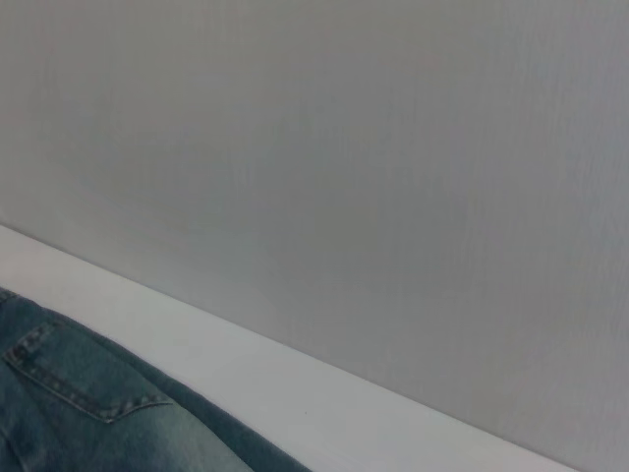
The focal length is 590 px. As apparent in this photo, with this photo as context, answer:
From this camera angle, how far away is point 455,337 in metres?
0.36

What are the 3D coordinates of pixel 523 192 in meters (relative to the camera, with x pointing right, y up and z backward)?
(0.101, 0.023, -0.298)

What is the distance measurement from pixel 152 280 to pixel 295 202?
0.18 meters

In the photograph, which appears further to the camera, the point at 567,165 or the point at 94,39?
the point at 94,39

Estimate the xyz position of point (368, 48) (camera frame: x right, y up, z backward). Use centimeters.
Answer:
(2.5, 9.9, -31.3)

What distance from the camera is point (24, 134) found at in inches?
20.36

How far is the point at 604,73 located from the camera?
0.26 m

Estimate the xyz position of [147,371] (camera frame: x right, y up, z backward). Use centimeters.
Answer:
(-11.9, -9.2, -41.1)

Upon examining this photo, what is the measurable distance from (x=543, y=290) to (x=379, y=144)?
0.12 metres

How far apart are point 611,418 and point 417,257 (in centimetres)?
13.5

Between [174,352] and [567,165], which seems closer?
[567,165]

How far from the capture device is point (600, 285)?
0.977ft

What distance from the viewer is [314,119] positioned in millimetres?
348

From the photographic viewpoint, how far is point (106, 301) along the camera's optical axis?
49.4 cm

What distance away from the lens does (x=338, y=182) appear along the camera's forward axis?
1.173 feet

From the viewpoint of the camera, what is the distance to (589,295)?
0.993 feet

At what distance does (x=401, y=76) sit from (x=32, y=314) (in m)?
0.33

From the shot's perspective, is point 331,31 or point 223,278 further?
point 223,278

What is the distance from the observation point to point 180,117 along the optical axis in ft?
1.33

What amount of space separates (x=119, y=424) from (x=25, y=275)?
0.24m

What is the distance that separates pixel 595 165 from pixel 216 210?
25.2 cm
